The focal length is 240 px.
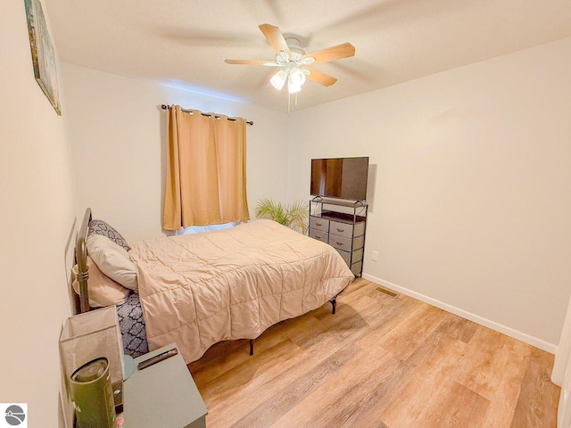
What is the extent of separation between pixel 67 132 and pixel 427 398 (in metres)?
3.60

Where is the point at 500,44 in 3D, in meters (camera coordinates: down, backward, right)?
(-1.33, -1.89, 1.69)

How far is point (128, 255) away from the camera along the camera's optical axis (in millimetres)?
2033

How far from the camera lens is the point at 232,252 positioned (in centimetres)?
223

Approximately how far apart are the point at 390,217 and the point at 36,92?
3121 millimetres

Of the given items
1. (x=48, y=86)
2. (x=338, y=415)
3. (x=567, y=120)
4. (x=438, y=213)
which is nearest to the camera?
(x=48, y=86)

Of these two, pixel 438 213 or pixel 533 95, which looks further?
pixel 438 213

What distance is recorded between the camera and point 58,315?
926 mm

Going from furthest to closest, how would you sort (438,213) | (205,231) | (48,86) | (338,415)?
(205,231) > (438,213) > (338,415) > (48,86)

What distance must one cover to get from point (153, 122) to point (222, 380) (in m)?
2.88

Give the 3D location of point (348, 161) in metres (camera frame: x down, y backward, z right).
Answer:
(-0.69, -3.16, 0.83)

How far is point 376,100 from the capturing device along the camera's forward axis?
9.82ft

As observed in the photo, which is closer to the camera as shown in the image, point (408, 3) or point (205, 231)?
point (408, 3)

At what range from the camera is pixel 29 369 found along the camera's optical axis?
1.79 ft

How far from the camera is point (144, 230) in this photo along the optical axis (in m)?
3.05

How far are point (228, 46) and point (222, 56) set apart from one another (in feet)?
0.68

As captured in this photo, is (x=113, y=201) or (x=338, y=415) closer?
(x=338, y=415)

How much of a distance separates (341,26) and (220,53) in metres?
1.07

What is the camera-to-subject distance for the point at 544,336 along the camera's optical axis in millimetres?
2041

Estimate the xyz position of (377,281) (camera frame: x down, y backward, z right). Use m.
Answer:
(0.89, -3.19, 1.23)

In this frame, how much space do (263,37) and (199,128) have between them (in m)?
1.63

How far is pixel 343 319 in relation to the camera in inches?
94.7

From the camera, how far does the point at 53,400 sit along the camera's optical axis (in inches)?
27.2
